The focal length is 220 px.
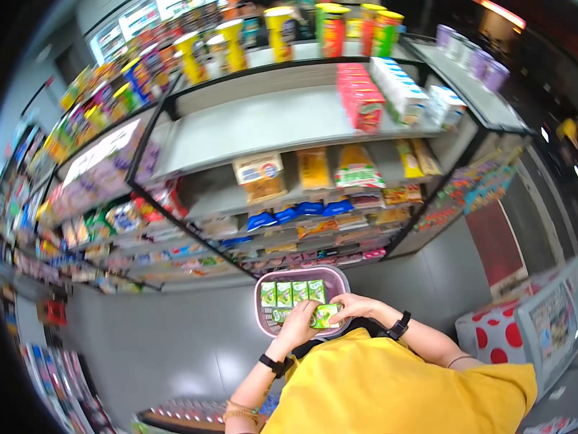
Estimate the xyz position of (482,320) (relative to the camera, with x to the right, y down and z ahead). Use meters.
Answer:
(1.270, 0.735, 0.947)

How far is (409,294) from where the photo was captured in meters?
1.554

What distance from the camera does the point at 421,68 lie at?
0.544 meters

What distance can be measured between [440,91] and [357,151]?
34.4 centimetres

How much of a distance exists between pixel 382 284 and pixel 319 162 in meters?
1.244

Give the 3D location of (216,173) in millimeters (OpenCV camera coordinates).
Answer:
(-273, -159, 786)

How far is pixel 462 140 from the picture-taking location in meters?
0.492

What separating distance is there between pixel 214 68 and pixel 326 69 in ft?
1.385

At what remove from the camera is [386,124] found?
0.525m

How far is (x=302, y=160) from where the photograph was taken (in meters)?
0.661

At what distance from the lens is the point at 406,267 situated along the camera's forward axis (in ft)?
5.341

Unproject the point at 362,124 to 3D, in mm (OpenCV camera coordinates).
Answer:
(171, -225, 482)

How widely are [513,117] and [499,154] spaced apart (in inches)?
10.50

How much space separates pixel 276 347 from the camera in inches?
19.26

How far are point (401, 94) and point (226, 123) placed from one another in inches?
19.00

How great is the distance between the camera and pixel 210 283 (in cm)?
159.1

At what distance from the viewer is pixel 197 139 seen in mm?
597

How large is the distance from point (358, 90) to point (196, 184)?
2.023 ft
